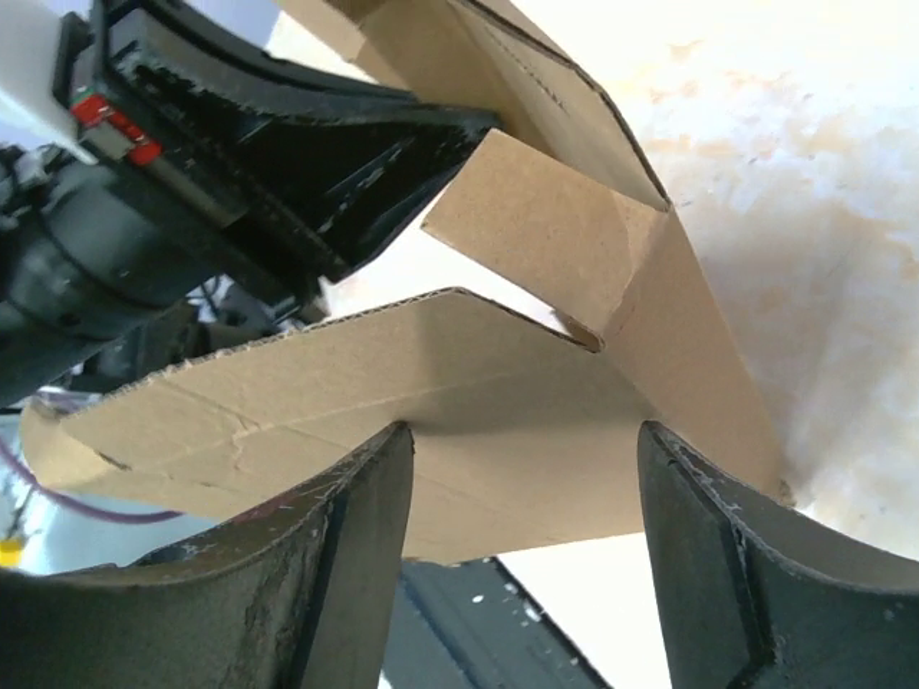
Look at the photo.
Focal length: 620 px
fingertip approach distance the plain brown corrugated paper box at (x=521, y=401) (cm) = 0.5
